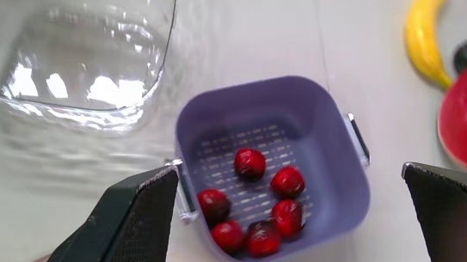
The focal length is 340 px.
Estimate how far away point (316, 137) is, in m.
0.334
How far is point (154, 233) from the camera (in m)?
0.079
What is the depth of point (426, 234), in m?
0.092
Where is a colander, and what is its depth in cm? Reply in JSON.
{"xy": [285, 117], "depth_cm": 34.6}
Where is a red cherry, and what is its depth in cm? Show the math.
Location: (288, 181)
Opposite edges: (279, 195), (298, 170)
Span in pixels = sqrt((298 - 279)**2 + (195 - 170)**2) = 31 px
Real span ~ 2.8 cm
Distance from the camera = focal length * real span / span in pixels = 340 * 2.8 / 31 = 30.7 cm
